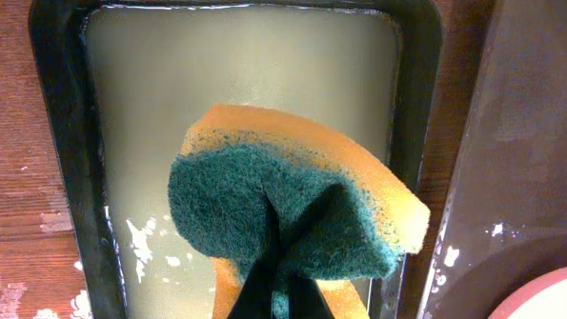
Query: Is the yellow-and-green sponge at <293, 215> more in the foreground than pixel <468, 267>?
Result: Yep
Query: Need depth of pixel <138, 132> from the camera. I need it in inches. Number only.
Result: 7.2
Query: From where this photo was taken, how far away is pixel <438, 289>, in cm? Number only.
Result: 22.9
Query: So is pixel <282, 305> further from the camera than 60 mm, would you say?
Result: Yep
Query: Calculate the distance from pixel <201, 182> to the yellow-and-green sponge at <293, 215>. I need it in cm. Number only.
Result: 2.8
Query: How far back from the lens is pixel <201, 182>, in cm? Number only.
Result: 9.0
